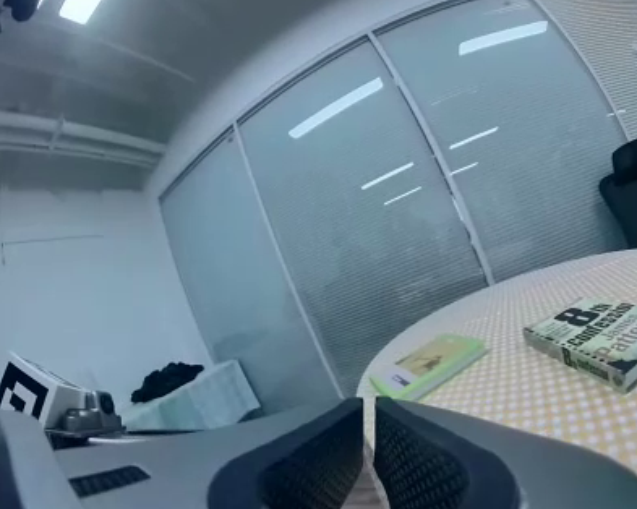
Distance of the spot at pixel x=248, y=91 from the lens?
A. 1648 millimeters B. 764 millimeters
A
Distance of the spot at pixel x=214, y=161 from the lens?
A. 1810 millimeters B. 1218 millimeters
A
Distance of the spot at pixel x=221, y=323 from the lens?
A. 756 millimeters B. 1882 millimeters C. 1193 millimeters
B
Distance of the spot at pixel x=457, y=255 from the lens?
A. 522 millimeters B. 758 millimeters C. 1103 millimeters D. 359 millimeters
C
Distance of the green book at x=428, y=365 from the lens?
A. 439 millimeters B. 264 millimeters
A
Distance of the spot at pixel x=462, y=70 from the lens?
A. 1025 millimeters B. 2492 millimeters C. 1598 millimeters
A
